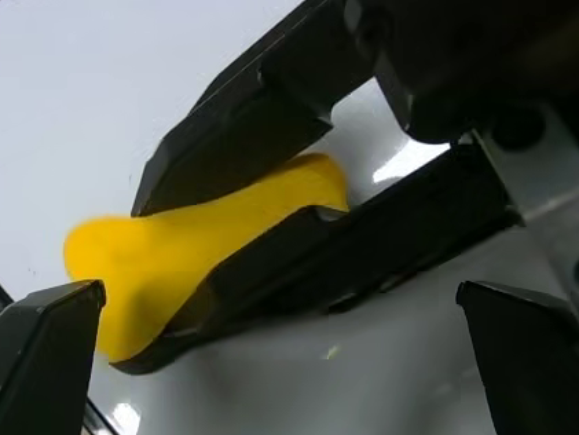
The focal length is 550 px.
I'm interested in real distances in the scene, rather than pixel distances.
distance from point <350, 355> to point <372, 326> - 0.8cm.
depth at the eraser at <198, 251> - 12.1cm.
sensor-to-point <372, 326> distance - 12.5cm.
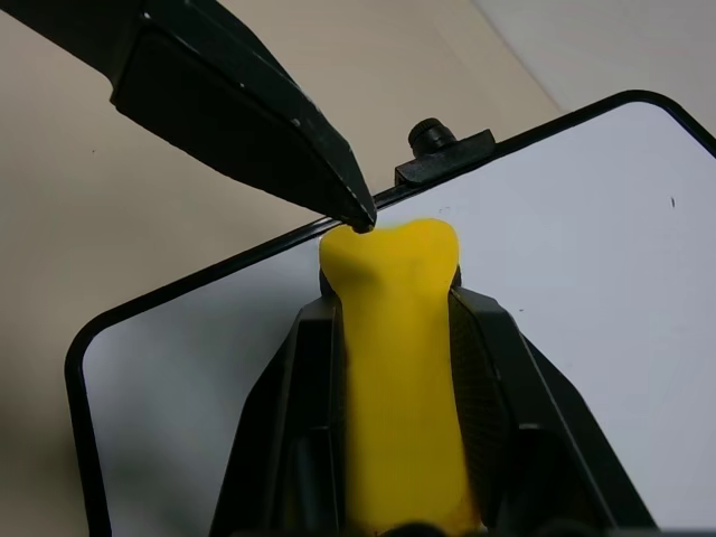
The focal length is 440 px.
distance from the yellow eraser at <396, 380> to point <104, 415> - 6.8cm.
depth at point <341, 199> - 8.1cm.
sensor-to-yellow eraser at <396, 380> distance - 8.7cm.
